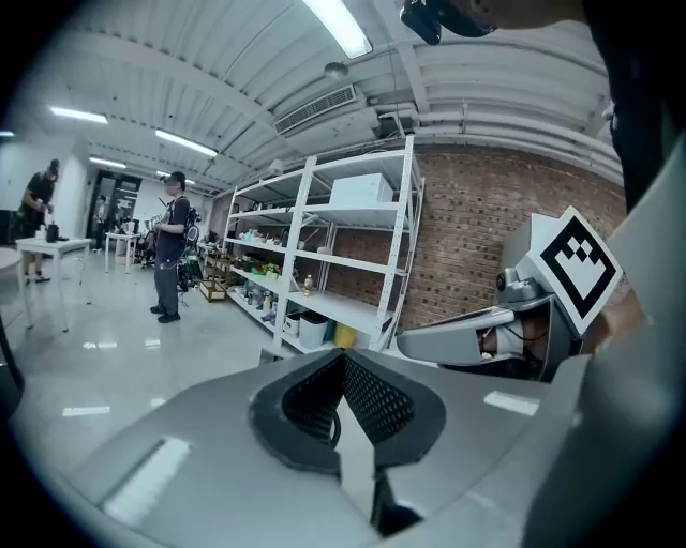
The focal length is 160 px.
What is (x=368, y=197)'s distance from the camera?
111.8 centimetres

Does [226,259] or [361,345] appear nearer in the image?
[361,345]

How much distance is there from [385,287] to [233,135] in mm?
3490

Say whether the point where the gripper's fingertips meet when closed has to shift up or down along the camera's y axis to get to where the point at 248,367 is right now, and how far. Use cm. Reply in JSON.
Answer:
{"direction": "down", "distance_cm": 74.9}

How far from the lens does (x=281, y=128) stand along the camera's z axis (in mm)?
1702

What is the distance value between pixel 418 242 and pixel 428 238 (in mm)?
103

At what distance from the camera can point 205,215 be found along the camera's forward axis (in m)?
4.949

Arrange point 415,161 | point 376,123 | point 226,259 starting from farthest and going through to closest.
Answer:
1. point 226,259
2. point 376,123
3. point 415,161

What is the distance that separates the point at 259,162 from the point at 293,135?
6.116 ft

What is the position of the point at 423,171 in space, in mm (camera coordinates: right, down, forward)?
(893, -1074, 1472)

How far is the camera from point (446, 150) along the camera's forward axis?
1333mm

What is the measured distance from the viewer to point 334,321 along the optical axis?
1534 mm

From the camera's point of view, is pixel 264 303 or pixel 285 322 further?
pixel 264 303

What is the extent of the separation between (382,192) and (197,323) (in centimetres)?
232.0

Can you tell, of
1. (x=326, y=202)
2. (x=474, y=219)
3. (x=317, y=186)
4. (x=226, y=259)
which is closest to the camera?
(x=474, y=219)

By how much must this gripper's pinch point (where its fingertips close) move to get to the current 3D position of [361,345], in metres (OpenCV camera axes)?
(0.209, 0.718, 1.479)

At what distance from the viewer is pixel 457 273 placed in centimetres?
130.7

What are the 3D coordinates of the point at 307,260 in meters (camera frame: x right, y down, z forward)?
(-0.475, -0.150, 2.245)

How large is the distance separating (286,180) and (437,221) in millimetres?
1761

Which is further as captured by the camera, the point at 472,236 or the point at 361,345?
the point at 361,345

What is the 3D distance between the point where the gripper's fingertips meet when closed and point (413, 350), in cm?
6.4

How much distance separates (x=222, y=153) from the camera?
2.642 metres

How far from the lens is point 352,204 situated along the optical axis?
3.792ft

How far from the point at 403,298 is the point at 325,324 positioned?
2.517 feet

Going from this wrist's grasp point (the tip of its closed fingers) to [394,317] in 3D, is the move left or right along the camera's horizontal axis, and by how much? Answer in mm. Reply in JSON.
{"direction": "right", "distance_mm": 465}

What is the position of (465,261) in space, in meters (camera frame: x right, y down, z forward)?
(1.143, -0.088, 1.270)

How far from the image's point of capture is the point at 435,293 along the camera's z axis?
4.592 feet
